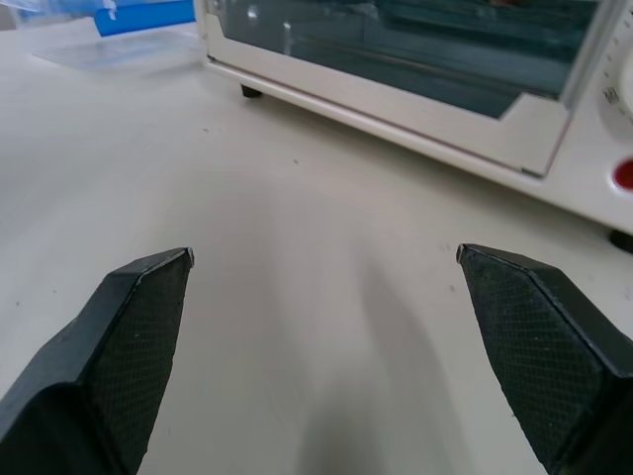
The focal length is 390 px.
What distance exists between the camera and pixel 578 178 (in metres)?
0.162

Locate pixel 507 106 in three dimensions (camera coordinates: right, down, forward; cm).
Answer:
(8.8, -5.8, 17.3)

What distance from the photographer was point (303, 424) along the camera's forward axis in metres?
0.119

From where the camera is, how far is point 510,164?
0.584 feet

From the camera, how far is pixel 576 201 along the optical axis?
16.4 cm

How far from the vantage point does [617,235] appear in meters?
0.188

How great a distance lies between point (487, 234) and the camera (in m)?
0.195

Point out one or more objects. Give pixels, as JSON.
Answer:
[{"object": "door", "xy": [414, 69]}]

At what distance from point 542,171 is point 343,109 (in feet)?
0.375

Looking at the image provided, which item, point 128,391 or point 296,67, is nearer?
point 128,391

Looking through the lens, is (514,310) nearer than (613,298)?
Yes

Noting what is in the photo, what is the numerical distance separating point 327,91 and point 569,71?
0.126m

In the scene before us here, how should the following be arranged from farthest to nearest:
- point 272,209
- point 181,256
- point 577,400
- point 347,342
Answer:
point 272,209 > point 347,342 > point 181,256 > point 577,400

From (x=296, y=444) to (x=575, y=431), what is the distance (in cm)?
7.7

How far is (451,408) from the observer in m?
0.120

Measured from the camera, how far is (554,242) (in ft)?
0.623

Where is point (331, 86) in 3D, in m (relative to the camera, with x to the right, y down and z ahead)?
(0.013, -0.090, 0.234)

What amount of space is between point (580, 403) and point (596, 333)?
1.1cm
